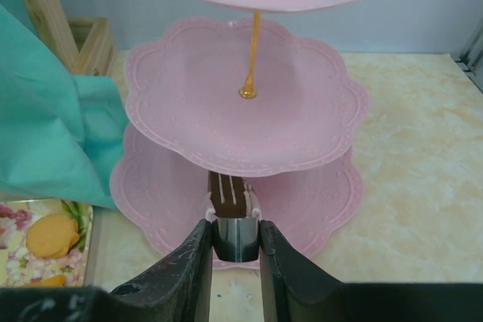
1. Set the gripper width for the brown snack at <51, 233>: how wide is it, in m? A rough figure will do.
Approximately 0.04 meters.
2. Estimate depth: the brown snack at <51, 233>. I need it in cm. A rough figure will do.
That's 28 centimeters.
